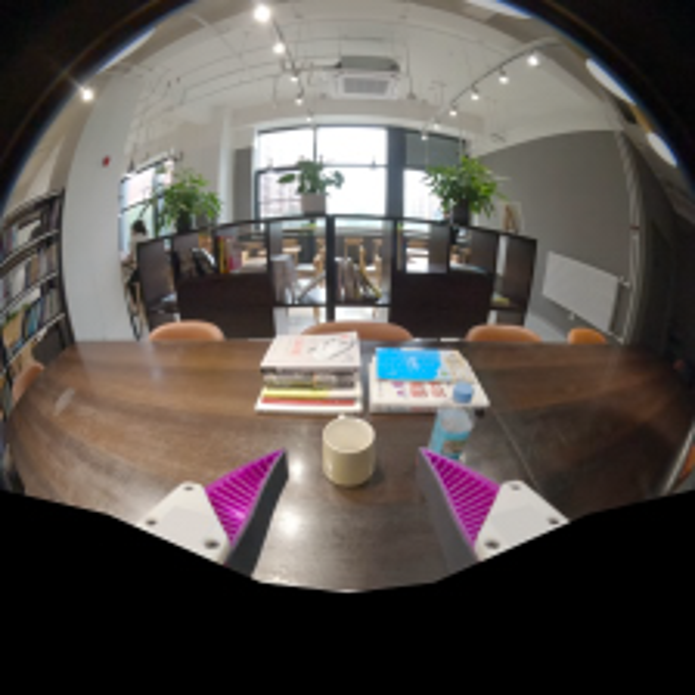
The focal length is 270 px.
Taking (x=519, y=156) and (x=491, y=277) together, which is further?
(x=519, y=156)

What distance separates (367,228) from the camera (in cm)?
521.1

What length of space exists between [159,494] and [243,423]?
255 millimetres

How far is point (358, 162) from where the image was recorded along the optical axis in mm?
5010

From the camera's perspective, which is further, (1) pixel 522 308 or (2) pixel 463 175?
(1) pixel 522 308

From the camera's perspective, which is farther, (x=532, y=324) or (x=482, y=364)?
(x=532, y=324)

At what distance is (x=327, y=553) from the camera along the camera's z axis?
297 millimetres

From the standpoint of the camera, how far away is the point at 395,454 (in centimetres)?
47.9

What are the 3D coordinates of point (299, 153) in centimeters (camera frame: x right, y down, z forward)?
(-109.8, -433.3, 487.8)

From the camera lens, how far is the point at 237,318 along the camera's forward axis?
1715 mm

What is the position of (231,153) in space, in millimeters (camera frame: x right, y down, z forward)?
(-2616, -4311, 4448)

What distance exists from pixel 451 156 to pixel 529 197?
2705 millimetres

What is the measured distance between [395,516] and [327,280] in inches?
56.06

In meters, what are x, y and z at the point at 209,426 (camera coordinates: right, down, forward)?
(-0.308, 0.177, 0.527)

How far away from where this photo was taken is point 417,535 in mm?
321

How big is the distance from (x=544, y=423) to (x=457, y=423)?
13.91 inches

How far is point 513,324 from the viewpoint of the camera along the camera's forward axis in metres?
2.007

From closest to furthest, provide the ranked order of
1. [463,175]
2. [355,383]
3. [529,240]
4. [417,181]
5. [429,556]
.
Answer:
[429,556] → [355,383] → [463,175] → [529,240] → [417,181]

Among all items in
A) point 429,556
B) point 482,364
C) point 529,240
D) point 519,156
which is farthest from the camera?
point 519,156

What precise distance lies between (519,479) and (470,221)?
169.9cm

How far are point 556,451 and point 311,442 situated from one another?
21.33 inches

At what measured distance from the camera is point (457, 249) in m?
5.083

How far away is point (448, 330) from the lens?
5.874ft
